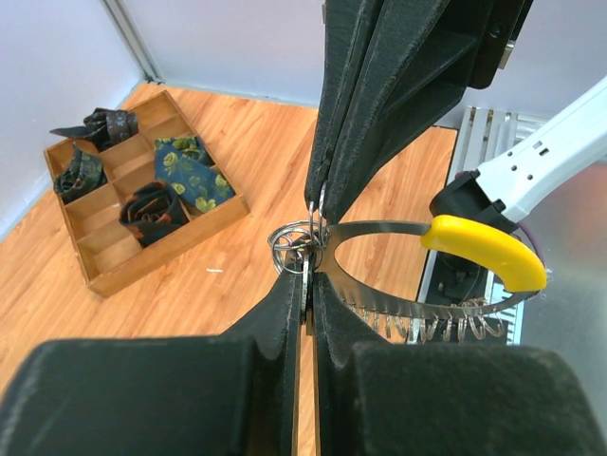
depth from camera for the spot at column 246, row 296 ~536mm
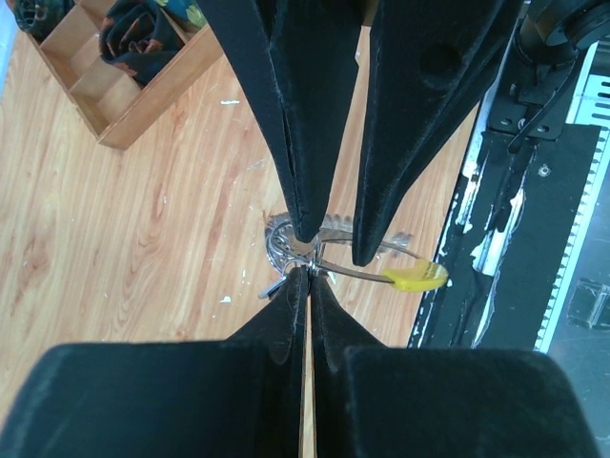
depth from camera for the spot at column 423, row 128 ~81mm
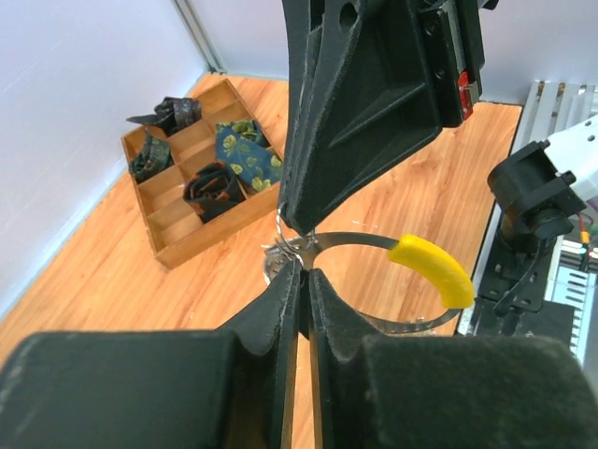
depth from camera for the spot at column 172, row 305 ~573mm
